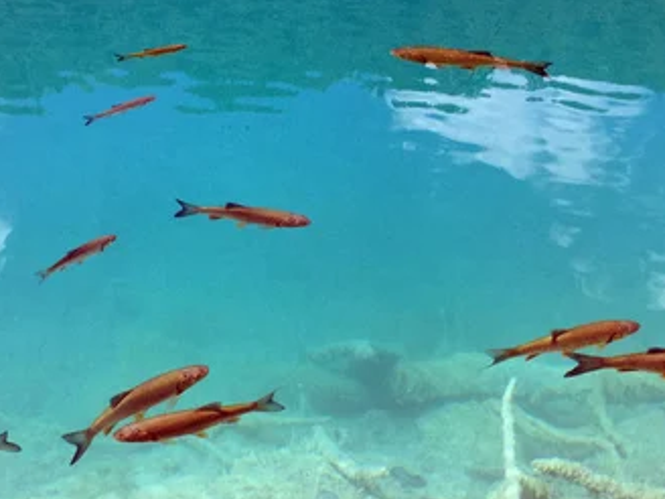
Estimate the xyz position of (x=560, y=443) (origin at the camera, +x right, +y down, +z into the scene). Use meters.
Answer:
(3.61, 3.07, 9.86)

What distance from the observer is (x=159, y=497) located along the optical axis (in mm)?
9208

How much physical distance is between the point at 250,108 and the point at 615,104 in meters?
11.1

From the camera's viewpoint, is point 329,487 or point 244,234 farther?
point 244,234

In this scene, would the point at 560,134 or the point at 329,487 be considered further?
the point at 560,134

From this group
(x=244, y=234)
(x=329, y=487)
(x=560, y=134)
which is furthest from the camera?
(x=244, y=234)

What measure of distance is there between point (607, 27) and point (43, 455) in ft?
60.1

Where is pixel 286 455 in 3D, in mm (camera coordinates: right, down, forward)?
(-771, 3541, 10800)

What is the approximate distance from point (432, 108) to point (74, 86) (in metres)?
10.8

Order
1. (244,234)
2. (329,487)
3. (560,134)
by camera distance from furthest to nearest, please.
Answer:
(244,234)
(560,134)
(329,487)

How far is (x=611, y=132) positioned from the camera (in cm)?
1950

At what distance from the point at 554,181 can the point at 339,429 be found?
11.5m

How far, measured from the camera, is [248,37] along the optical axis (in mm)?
19455

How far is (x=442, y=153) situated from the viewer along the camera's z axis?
2084 centimetres

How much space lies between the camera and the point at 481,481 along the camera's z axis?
32.3 ft

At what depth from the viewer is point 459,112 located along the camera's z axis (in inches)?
824

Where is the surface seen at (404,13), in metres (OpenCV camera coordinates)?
(2.10, -6.72, 19.17)

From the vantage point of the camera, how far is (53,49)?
18.7 meters

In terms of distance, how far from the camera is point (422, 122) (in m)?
21.0

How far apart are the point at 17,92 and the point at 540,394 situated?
16.6 metres

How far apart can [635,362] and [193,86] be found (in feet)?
63.4

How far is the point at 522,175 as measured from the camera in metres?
19.8
